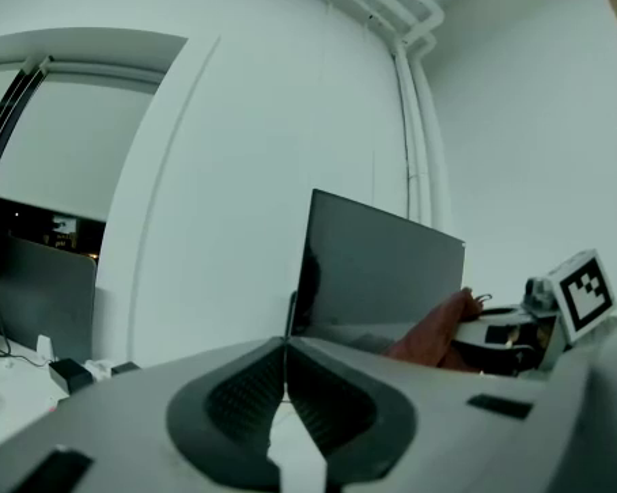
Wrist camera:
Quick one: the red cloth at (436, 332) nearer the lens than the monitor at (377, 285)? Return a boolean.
True
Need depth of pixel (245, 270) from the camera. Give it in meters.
0.551 meters
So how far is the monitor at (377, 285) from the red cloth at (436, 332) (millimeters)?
272 millimeters
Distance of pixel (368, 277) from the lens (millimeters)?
445 millimeters
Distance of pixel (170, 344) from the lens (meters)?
0.436 meters
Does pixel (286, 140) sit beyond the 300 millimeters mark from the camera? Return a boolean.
True
